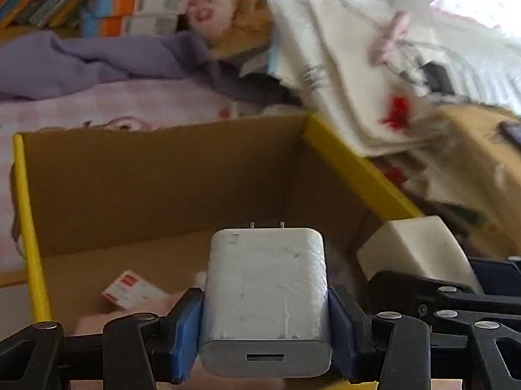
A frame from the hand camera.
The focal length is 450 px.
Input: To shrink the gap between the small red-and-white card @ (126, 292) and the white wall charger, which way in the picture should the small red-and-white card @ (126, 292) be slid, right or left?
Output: right
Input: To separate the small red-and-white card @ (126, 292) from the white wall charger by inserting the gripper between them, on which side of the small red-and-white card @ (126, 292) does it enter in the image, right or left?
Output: right
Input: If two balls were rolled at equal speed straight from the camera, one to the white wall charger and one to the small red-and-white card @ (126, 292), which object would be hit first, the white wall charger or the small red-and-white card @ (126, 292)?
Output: the white wall charger
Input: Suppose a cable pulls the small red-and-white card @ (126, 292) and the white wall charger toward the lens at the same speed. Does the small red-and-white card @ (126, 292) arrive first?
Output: no
